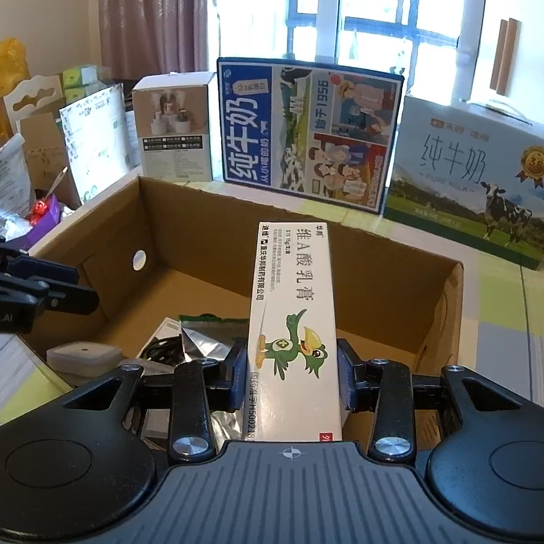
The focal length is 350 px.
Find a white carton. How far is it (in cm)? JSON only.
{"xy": [293, 397], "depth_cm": 11.5}
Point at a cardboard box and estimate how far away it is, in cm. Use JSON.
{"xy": [485, 178], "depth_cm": 41.0}
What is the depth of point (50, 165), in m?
0.954
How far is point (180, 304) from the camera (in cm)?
37.4
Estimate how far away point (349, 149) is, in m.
0.478
